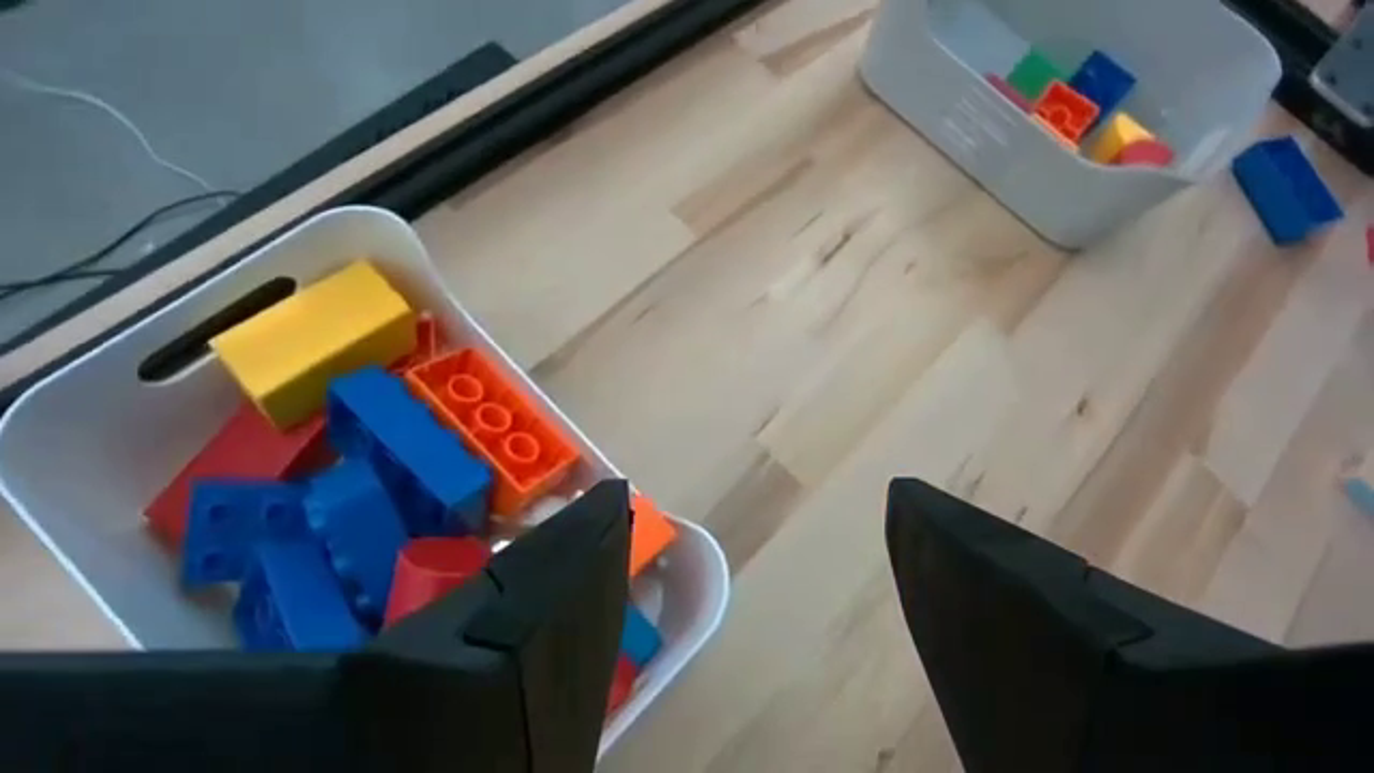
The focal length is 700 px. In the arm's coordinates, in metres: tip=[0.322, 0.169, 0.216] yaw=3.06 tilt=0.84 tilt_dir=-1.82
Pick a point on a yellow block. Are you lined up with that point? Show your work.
Yellow block: at (340, 329)
Going straight down, the gripper lands at: (647, 640)
Offset right in the image ≈ -0.116 m
Offset up in the image ≈ 0.101 m
Image right, in the arm's axes = (cos(yaw), sin(yaw)) = (cos(3.06), sin(3.06)) = (-0.997, 0.082)
Image up, in the arm's axes = (-sin(yaw), cos(yaw)) = (-0.082, -0.997)
Move = offset right × image right + offset up × image up = -0.116 × (-0.997, 0.082) + 0.101 × (-0.082, -0.997) = (0.107, -0.110) m
Target = tip + move = (0.322, 0.169) + (0.107, -0.110) = (0.429, 0.059) m
Distance to move = √(0.107² + (-0.110)²) = 0.153 m
Lined up (within 0.02 m)? 0.153 ≥ 0.02, so no
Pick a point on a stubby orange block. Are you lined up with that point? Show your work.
Stubby orange block: at (507, 432)
Going straight down, the gripper lands at: (647, 640)
Offset right in the image ≈ -0.054 m
Offset up in the image ≈ 0.074 m
Image right, in the arm's axes = (cos(yaw), sin(yaw)) = (cos(3.06), sin(3.06)) = (-0.997, 0.082)
Image up, in the arm's axes = (-sin(yaw), cos(yaw)) = (-0.082, -0.997)
Move = offset right × image right + offset up × image up = -0.054 × (-0.997, 0.082) + 0.074 × (-0.082, -0.997) = (0.048, -0.078) m
Target = tip + move = (0.322, 0.169) + (0.048, -0.078) = (0.370, 0.091) m
Distance to move = √(0.048² + (-0.078)²) = 0.092 m
Lined up (within 0.02 m)? 0.092 ≥ 0.02, so no
